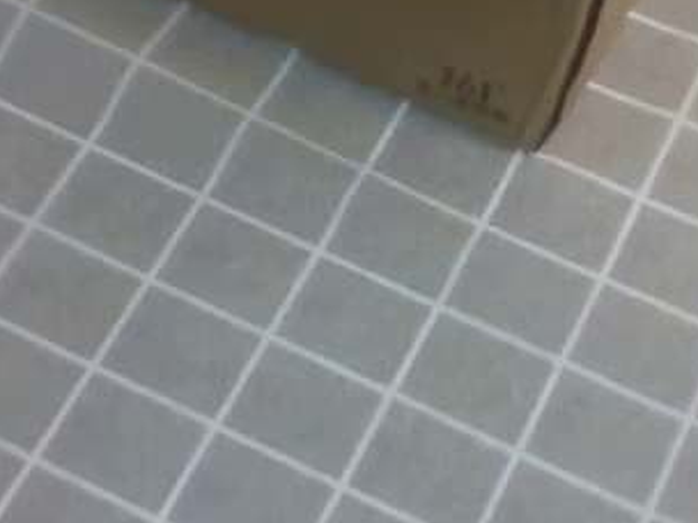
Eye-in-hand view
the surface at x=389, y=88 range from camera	0.531m
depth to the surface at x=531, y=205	0.515m
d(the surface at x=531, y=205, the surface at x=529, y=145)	0.023m
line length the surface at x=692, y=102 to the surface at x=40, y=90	0.249m
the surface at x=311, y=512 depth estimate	0.454m
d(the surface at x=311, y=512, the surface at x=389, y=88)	0.170m
